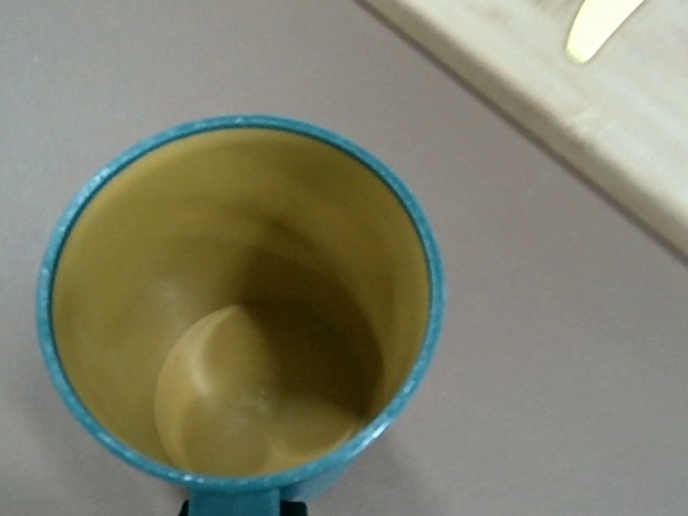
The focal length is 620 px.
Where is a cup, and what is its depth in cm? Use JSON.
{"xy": [242, 282], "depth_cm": 18.2}
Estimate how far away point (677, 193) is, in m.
0.25
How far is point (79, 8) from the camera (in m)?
0.30
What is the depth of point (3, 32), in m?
0.29
